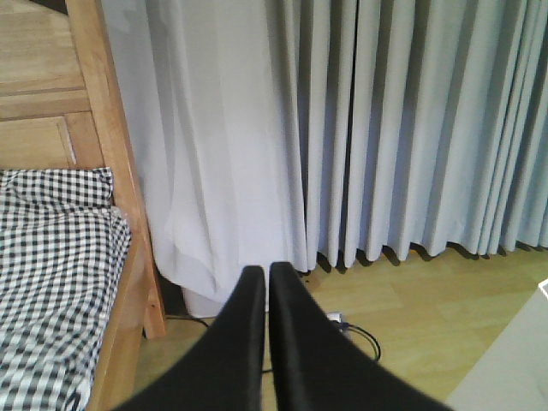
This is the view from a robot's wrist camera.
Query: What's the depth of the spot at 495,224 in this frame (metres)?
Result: I'd estimate 1.530 metres.
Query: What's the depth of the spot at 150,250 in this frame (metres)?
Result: I'd estimate 1.197 metres.
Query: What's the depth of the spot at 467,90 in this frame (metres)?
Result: I'd estimate 1.309 metres.
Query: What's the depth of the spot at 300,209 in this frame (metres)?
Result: I'd estimate 1.404 metres.
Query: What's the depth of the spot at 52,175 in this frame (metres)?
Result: I'd estimate 1.023 metres.
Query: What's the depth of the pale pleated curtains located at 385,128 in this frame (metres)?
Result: I'd estimate 1.338 metres.
